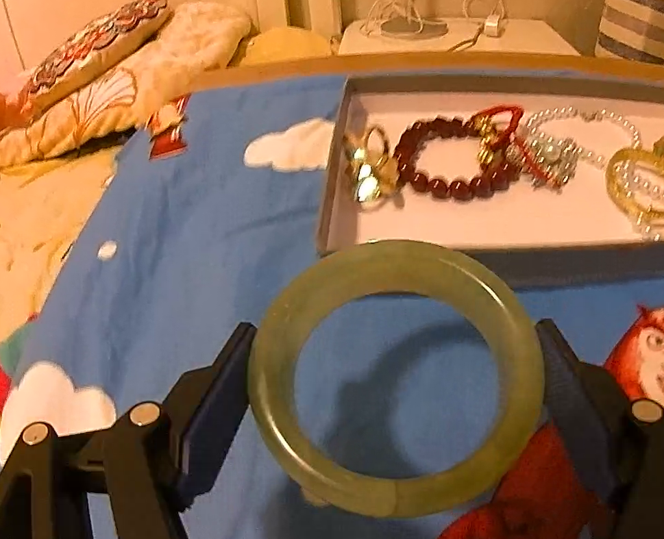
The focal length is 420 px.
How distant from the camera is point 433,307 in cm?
18.7

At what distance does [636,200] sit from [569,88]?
0.11 meters

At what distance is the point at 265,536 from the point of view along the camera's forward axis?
132 mm

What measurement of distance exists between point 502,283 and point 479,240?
102 mm

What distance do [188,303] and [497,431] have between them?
160 millimetres

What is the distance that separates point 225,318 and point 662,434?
0.588 ft

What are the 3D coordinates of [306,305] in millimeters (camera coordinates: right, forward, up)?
(-7, 118, -10)

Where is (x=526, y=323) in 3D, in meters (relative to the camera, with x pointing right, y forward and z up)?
(0.051, 0.103, -0.015)

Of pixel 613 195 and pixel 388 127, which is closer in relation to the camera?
pixel 613 195

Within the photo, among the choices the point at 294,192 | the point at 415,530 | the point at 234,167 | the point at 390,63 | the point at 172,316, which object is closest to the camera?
the point at 415,530

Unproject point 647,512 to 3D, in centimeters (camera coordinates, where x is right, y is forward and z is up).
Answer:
(4.8, 4.5, -4.2)

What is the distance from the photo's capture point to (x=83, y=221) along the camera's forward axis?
0.55 meters

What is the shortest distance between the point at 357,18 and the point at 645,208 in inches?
37.86

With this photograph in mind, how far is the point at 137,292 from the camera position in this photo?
213mm

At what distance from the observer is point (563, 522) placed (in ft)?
0.38

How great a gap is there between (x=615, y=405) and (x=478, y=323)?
4.8cm

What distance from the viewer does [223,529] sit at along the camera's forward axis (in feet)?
0.44

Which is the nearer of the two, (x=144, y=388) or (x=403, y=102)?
(x=144, y=388)

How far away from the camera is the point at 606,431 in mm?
66

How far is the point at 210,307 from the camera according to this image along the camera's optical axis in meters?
0.20

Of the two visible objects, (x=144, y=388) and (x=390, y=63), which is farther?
(x=390, y=63)

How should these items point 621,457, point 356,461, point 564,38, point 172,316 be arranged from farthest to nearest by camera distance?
point 564,38, point 172,316, point 356,461, point 621,457

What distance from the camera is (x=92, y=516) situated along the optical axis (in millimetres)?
137
